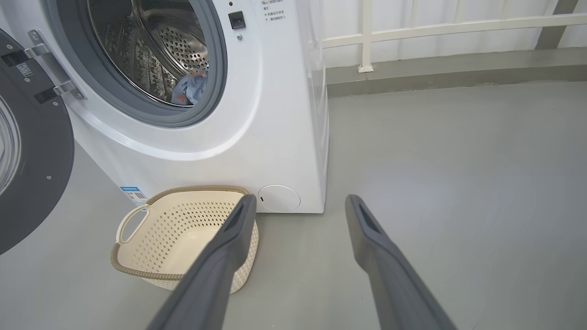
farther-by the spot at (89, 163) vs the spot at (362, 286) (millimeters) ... 587
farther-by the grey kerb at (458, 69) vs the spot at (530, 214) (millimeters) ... 526
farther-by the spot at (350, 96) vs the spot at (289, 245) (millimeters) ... 574
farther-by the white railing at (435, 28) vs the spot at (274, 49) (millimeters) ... 664
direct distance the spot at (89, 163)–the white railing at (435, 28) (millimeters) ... 1712
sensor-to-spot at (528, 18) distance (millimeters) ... 898
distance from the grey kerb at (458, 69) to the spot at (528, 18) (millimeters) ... 347
